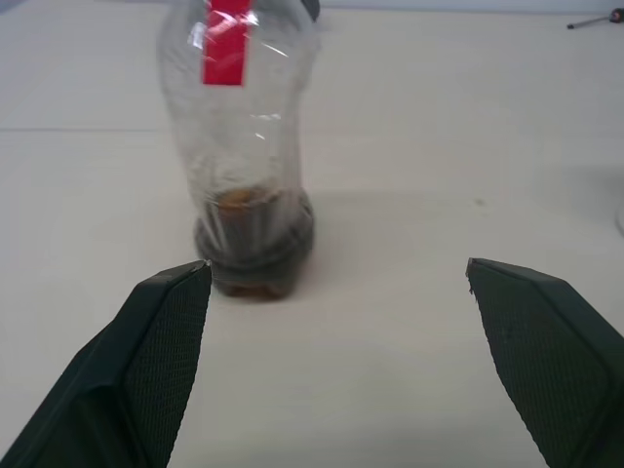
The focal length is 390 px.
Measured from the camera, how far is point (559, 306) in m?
0.069

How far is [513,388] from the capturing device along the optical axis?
0.261 ft

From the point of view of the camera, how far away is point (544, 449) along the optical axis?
69 millimetres

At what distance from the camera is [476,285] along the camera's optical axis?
0.318 feet

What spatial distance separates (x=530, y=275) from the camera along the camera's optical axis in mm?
80

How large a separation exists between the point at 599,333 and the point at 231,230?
14.0 cm

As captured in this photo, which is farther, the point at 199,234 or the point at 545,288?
the point at 199,234

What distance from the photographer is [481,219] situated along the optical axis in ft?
0.782

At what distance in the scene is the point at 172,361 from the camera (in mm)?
73

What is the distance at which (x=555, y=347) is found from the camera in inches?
2.67

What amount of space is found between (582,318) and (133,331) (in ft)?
0.256

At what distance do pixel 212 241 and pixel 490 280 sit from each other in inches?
5.06

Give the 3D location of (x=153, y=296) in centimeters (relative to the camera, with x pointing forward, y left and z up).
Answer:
(7.2, 3.0, -1.2)

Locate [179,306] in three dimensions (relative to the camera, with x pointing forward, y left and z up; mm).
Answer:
(77, 27, -15)

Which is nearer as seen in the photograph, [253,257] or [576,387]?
[576,387]

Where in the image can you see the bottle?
(241,166)
